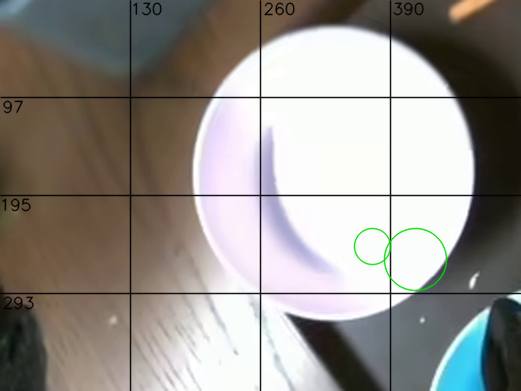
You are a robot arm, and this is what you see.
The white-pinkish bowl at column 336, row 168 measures 118 millimetres across.
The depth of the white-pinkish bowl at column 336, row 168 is 299 millimetres.
